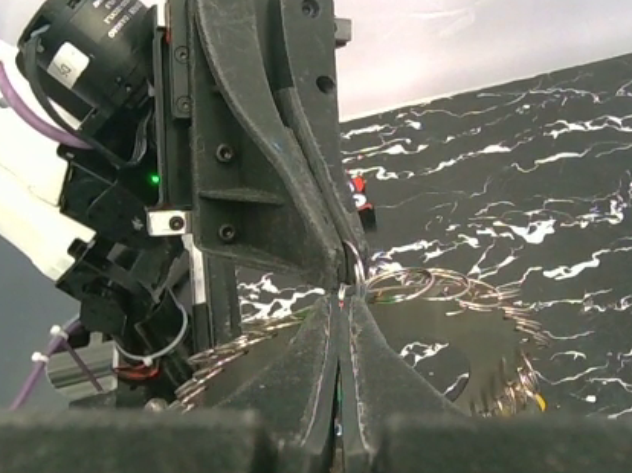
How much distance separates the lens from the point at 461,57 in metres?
0.749

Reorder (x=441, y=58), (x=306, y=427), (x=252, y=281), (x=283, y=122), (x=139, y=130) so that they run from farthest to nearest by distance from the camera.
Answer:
(x=441, y=58) → (x=252, y=281) → (x=139, y=130) → (x=283, y=122) → (x=306, y=427)

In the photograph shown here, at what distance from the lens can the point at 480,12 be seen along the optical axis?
27.90 inches

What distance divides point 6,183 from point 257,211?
26.6 centimetres

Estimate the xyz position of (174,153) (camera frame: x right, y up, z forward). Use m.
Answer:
(-0.054, 0.032, 0.234)

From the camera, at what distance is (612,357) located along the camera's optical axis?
1.526 ft

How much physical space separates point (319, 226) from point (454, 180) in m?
0.477

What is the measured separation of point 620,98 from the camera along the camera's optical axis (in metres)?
0.670

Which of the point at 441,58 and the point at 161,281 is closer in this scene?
the point at 161,281

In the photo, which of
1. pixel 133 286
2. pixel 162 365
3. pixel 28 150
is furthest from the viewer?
pixel 162 365

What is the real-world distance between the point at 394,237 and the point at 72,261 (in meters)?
0.296

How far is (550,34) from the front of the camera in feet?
2.447

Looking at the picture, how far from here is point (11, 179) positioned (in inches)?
15.78

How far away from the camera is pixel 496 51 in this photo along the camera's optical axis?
751 millimetres

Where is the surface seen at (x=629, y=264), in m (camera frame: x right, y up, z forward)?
(0.281, -0.025, 0.520)

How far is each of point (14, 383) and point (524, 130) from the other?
57.5cm

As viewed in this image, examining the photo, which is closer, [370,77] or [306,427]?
[306,427]

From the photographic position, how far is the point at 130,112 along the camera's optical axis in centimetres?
31.1

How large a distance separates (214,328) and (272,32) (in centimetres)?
37.5

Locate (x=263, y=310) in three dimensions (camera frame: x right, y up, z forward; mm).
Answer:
(-48, -68, 556)

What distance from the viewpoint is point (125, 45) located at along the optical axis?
283mm

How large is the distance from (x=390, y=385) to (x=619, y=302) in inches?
18.79

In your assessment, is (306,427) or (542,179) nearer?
(306,427)
